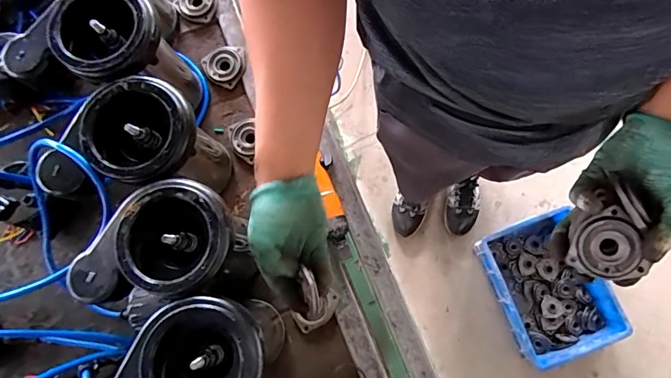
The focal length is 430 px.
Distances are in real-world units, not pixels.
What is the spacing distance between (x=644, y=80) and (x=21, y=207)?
720 mm

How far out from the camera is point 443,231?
53.55 inches

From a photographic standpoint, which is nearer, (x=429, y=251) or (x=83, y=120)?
(x=83, y=120)

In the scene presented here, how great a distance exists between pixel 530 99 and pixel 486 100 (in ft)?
0.123

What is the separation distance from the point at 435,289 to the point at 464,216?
246 mm

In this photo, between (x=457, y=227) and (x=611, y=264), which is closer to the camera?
(x=611, y=264)

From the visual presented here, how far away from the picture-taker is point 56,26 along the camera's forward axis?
0.518 metres

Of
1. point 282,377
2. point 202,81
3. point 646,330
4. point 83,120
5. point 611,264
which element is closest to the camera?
point 611,264

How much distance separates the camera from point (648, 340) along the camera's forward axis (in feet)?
4.043

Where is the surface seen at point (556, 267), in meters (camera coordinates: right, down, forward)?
(0.671, 0.237, 1.235)

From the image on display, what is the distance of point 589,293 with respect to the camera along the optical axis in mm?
1212

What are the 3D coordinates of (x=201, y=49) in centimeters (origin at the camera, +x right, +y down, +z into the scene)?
(-20.4, -21.6, 69.7)

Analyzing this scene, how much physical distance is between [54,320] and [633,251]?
0.732 meters

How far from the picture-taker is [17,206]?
1.994ft

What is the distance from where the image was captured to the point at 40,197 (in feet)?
1.953

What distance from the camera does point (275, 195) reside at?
472 mm

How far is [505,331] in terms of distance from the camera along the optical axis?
4.112 ft

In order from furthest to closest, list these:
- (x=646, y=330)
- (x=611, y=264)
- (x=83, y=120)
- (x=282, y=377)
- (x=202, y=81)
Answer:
1. (x=646, y=330)
2. (x=202, y=81)
3. (x=282, y=377)
4. (x=83, y=120)
5. (x=611, y=264)

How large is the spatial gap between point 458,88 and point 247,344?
0.315 metres

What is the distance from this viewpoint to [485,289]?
129.6cm

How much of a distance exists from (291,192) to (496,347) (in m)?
1.057

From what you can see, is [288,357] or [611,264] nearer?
[611,264]

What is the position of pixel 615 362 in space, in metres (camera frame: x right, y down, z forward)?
(0.858, 0.530, 1.222)
